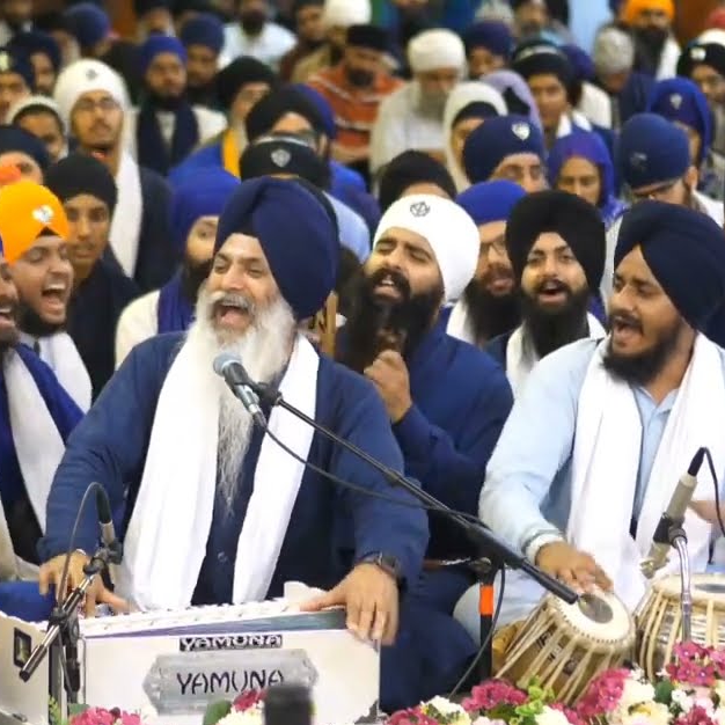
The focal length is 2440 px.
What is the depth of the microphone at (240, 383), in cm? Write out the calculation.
Edge pixels: (215, 358), (266, 421)
Physical size across the line of sight ≈ 17.5 cm
Size in pixels = √((266 − 215)² + (421 − 358)²) = 81 px
Depth = focal length × physical size ÷ size in pixels = 2440 × 17.5 ÷ 81 = 527.2 cm
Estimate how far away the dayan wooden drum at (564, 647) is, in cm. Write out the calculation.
Edge pixels: (515, 623), (622, 664)
Physical size across the line of sight ≈ 25.5 cm
Size in pixels = √((622 − 515)² + (664 − 623)²) = 115 px
Depth = focal length × physical size ÷ size in pixels = 2440 × 25.5 ÷ 115 = 541.0 cm
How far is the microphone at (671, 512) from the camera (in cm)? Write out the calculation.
Edge pixels: (702, 447), (650, 577)
Physical size across the line of sight ≈ 29.5 cm
Size in pixels = √((702 − 650)² + (577 − 447)²) = 140 px
Depth = focal length × physical size ÷ size in pixels = 2440 × 29.5 ÷ 140 = 514.1 cm
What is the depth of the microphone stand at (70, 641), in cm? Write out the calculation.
Edge pixels: (104, 541), (60, 715)
Physical size across the line of sight ≈ 36.5 cm
Size in pixels = √((104 − 60)² + (715 − 541)²) = 179 px
Depth = focal length × physical size ÷ size in pixels = 2440 × 36.5 ÷ 179 = 497.5 cm
